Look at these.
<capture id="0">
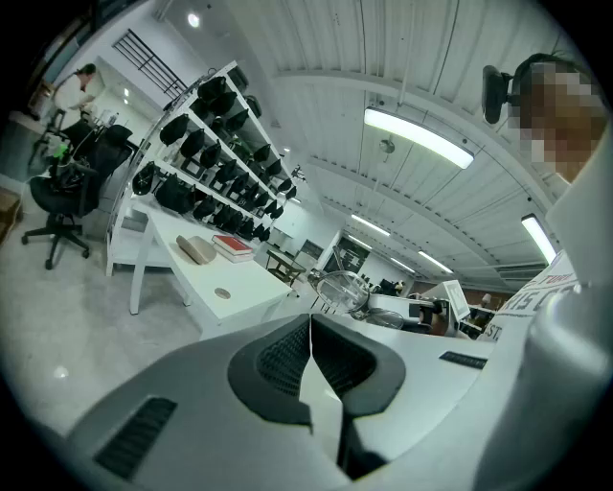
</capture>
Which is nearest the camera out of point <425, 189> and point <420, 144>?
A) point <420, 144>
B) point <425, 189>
A)

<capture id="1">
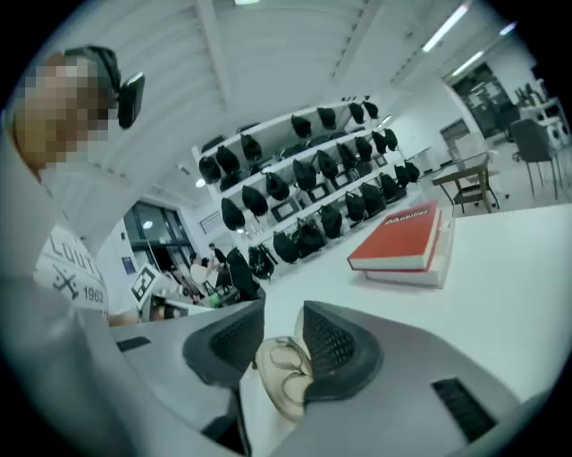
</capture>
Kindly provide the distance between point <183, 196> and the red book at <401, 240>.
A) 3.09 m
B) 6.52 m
B)

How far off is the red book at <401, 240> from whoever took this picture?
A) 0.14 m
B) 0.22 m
B)

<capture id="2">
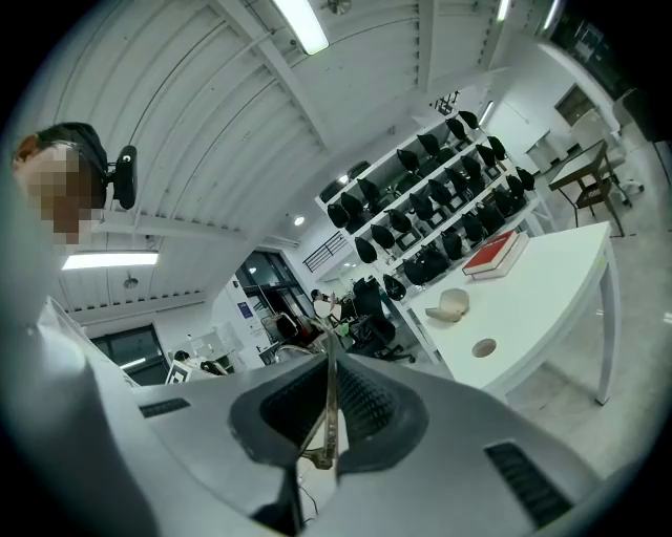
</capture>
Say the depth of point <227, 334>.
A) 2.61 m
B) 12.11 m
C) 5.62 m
A)

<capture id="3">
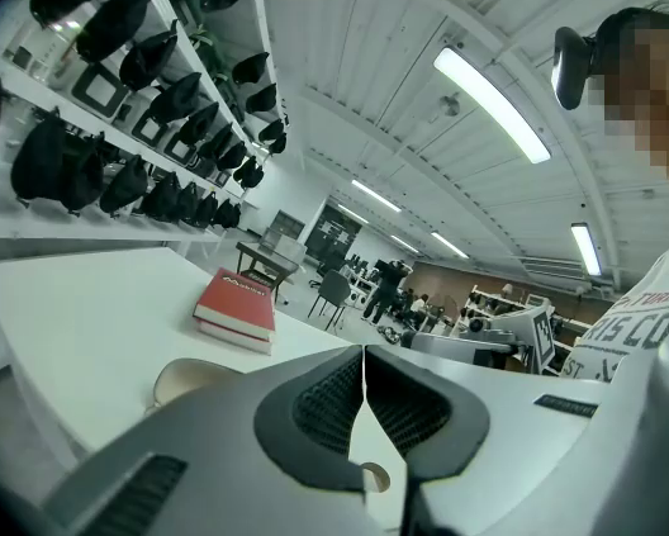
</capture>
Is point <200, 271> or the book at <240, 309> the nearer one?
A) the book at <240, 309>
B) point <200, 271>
A)

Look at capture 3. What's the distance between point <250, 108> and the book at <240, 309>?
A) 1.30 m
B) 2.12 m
A)

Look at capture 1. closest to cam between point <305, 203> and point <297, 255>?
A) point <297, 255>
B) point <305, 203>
A)

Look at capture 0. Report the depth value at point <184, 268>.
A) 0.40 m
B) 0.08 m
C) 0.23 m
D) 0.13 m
A)

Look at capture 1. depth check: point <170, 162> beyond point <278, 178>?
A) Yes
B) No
A)

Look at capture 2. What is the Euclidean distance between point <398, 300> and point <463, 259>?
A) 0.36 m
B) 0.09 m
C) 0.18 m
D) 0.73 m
D)

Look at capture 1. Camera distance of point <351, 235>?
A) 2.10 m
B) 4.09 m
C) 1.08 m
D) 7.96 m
C)

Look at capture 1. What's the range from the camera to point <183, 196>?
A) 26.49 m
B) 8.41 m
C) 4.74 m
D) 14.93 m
C)

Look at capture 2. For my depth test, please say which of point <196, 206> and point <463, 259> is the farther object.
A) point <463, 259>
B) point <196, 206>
B)

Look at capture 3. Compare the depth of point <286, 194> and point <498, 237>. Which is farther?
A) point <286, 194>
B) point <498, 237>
A)

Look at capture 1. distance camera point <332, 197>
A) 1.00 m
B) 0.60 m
A)

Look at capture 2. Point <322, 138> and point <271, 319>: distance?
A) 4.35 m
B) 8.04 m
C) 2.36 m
A)

